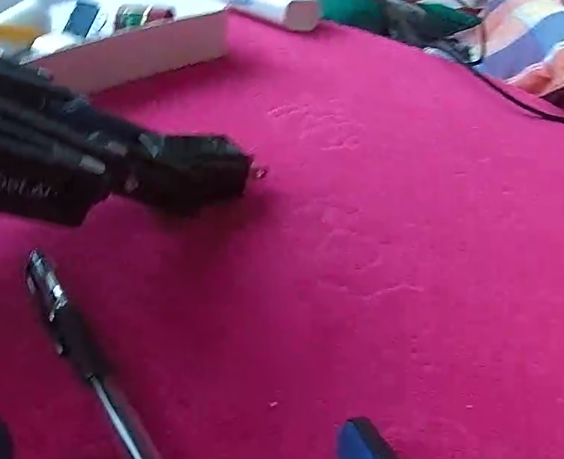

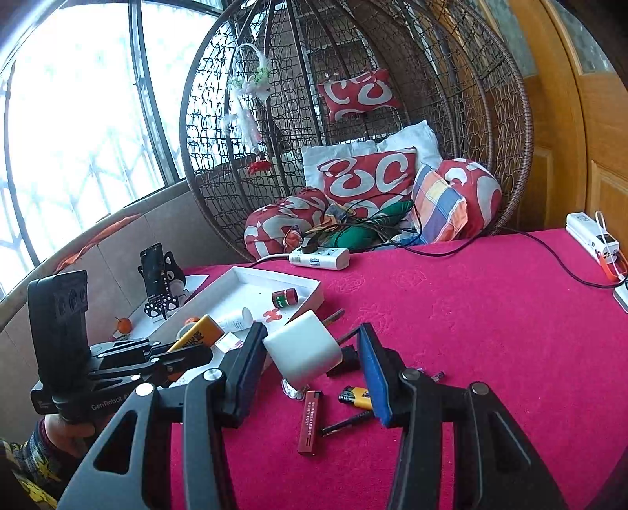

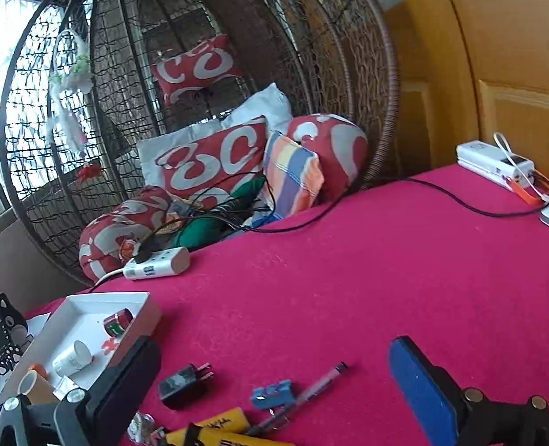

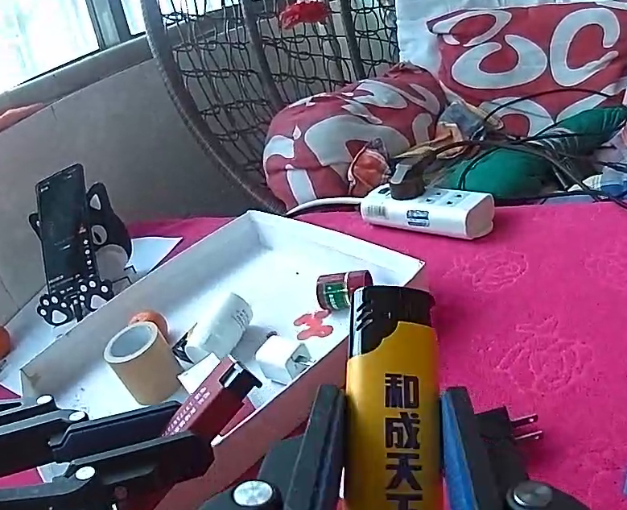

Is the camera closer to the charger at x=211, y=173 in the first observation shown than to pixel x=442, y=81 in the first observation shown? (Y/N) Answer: Y.
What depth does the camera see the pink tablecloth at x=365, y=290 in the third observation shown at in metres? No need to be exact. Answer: 0.27 m.
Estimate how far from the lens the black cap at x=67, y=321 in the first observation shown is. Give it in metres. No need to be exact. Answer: 0.14 m.
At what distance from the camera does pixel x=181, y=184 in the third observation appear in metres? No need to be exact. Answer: 0.82 m.
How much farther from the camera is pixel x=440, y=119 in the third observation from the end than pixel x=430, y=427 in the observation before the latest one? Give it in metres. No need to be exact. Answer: 0.65 m.
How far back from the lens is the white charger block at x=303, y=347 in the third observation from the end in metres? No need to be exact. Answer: 0.10 m.
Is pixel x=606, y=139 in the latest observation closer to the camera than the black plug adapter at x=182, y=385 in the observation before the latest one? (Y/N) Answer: N.
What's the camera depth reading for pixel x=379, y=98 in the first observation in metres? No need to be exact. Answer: 0.33 m.
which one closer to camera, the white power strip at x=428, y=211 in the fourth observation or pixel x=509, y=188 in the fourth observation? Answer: The white power strip at x=428, y=211 in the fourth observation.
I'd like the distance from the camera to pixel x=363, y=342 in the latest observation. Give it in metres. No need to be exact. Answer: 0.13 m.
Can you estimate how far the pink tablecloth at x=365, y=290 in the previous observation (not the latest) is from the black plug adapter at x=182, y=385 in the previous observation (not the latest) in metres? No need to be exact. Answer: 0.20 m.
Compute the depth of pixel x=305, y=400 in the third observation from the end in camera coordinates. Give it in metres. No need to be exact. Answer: 0.26 m.
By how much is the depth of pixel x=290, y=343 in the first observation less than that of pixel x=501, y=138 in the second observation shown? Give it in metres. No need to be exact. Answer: 0.28 m.
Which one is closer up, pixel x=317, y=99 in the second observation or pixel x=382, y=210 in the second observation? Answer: Pixel x=382, y=210 in the second observation.
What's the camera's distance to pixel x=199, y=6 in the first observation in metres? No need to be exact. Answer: 0.34 m.
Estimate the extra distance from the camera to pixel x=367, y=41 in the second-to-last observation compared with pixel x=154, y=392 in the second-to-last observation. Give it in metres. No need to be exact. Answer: 0.26 m.
